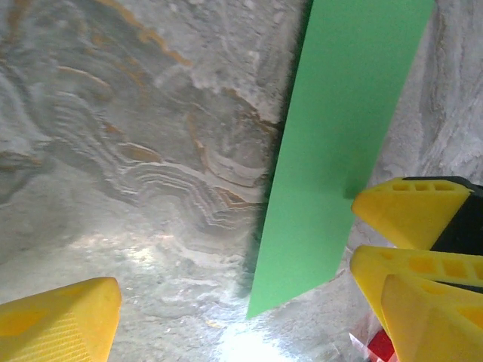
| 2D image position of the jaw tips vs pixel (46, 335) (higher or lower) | higher |
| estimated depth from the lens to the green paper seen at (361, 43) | 16.0 cm |
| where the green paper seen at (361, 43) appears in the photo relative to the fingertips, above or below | above |
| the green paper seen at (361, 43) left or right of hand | right |
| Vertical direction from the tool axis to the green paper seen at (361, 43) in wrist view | up |
